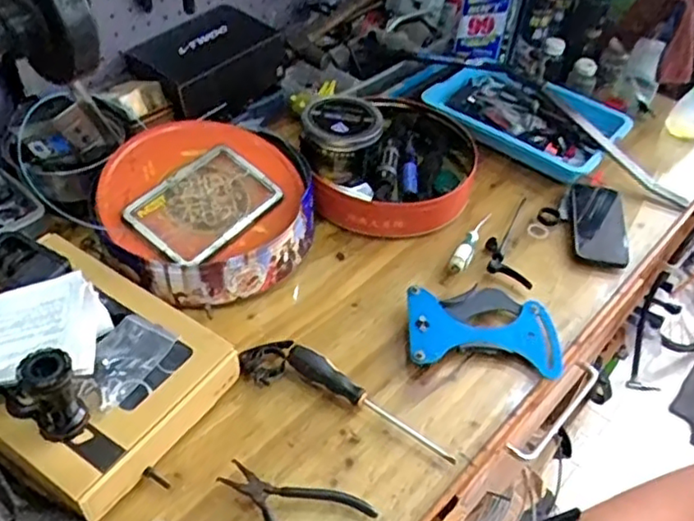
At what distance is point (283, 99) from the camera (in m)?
1.117

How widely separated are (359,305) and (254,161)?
0.253 m

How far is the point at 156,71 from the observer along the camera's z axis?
1029 millimetres

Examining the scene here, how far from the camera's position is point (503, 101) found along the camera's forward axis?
3.836 ft

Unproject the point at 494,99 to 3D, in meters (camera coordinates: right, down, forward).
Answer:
(0.272, -0.296, 1.189)

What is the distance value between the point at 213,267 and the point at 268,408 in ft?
0.599

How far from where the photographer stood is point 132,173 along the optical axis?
0.873m

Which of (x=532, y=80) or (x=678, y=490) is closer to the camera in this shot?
(x=678, y=490)

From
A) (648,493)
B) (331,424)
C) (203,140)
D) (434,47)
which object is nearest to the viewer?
(648,493)

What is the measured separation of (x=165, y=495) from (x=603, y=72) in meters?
1.051

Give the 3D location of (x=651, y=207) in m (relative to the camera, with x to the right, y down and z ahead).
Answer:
(0.516, -0.090, 1.093)

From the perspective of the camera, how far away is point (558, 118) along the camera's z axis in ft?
3.718

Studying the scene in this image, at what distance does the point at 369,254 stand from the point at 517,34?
532mm

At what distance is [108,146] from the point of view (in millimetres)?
912

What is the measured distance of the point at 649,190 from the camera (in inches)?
43.21

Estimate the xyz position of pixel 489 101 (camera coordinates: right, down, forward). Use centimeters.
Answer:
(26.4, -29.3, 119.1)

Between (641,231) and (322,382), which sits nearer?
(322,382)

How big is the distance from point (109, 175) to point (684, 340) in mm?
2005

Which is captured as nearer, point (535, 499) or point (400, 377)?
point (400, 377)

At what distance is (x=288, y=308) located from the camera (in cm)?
85.0

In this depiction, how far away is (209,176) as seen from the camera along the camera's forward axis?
35.18 inches

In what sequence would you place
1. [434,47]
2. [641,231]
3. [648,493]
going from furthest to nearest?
[434,47] → [641,231] → [648,493]

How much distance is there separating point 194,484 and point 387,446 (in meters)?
0.212
